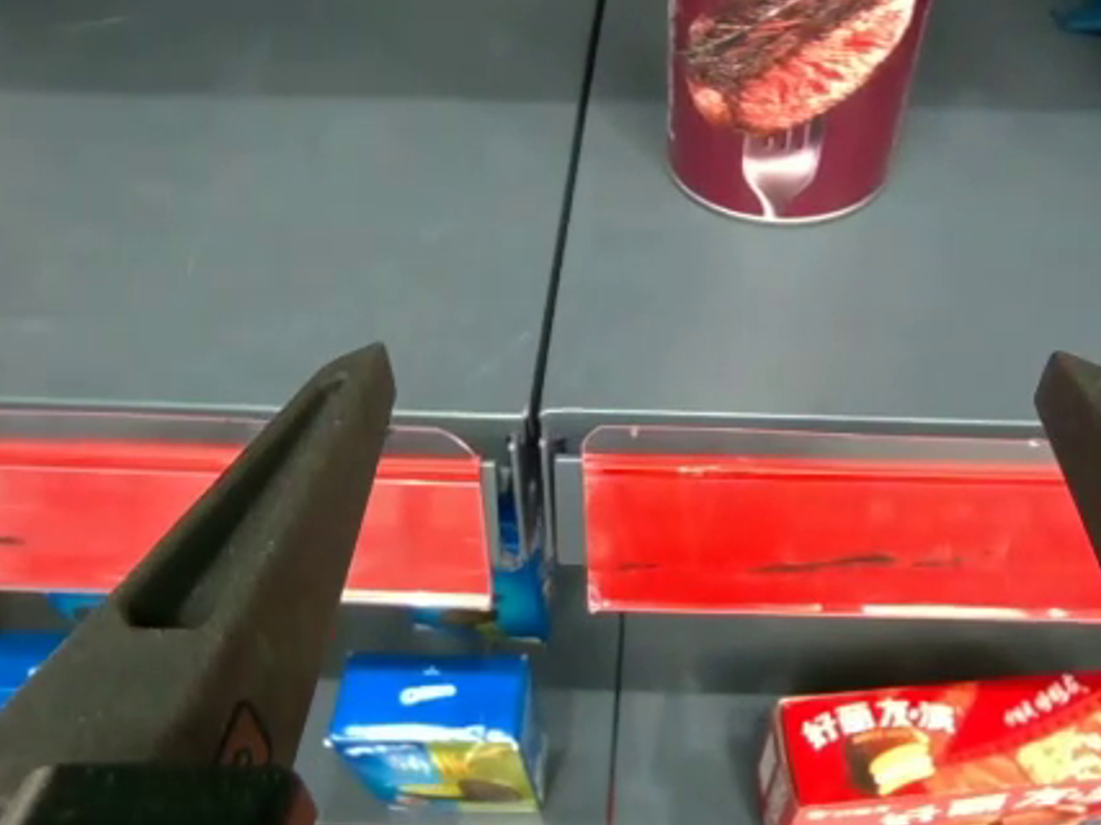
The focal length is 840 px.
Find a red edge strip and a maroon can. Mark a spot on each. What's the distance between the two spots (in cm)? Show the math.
Red edge strip: pixel (749, 534), depth ≈ 20.5 cm
Maroon can: pixel (800, 11), depth ≈ 20.5 cm
Gap in the image plane ≈ 12.9 cm
Depth gap = 20.5 - 20.5 = 0.0 cm
Total distance = √(gap in the image plane² + depth gap²) = √(12.9² + 0.0²) = 12.9 cm
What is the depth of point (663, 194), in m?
0.262
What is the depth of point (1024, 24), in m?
0.327
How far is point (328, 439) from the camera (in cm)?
9.9
